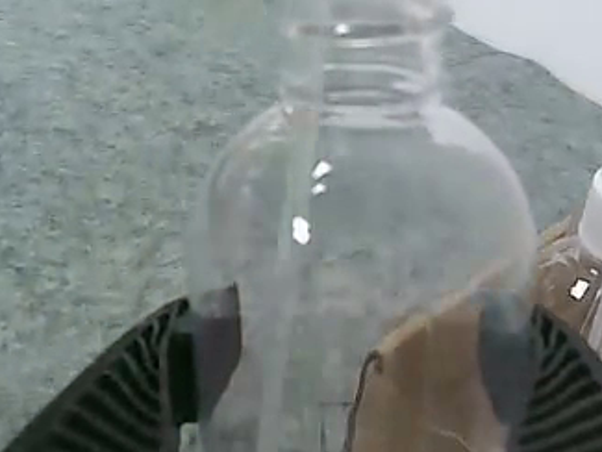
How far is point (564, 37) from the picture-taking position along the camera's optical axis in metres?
0.532

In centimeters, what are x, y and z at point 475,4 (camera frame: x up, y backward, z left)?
(15.5, -57.4, -12.3)

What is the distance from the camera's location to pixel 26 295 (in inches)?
12.12

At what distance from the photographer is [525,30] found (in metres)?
0.550

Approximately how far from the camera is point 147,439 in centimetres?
9.9

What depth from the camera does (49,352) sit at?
288 mm

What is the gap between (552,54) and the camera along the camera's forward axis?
1.778 ft

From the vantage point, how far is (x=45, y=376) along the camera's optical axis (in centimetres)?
27.9

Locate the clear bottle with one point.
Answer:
[352, 199]

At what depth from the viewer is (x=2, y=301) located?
11.99 inches
